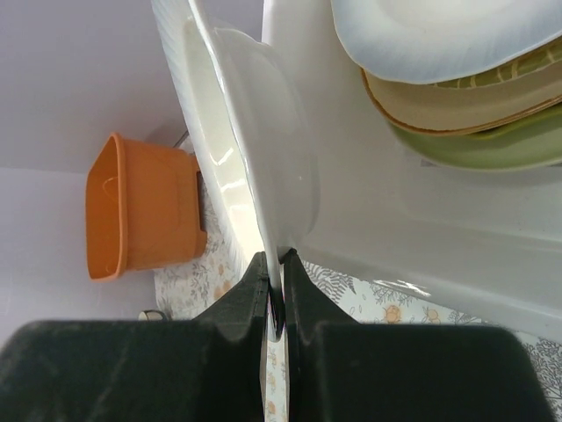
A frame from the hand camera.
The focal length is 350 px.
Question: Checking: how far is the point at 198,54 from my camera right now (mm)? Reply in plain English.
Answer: Roughly 187 millimetres.

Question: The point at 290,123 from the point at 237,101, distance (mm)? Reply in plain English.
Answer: 35 millimetres

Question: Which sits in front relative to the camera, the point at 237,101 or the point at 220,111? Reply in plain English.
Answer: The point at 237,101 is closer to the camera.

